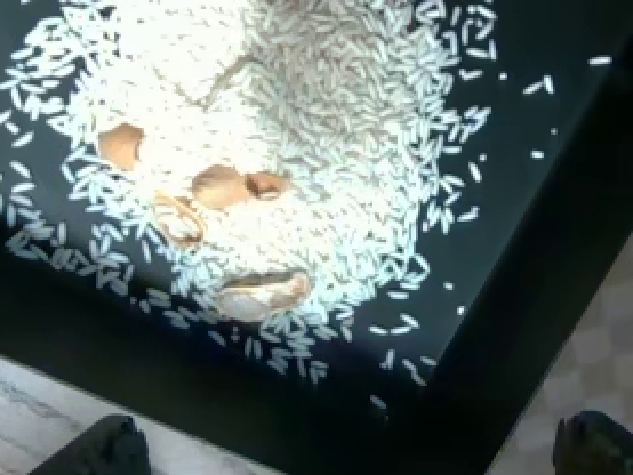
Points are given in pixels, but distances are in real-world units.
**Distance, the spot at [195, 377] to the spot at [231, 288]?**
Approximately 2.8 cm.

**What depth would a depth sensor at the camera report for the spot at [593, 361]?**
Its depth is about 24.5 cm.

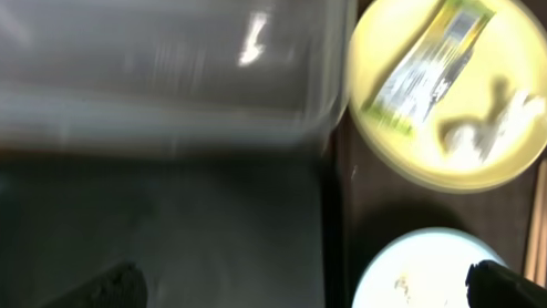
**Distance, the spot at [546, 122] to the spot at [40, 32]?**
Approximately 42.0 cm.

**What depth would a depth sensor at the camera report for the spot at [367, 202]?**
Its depth is about 28.5 cm.

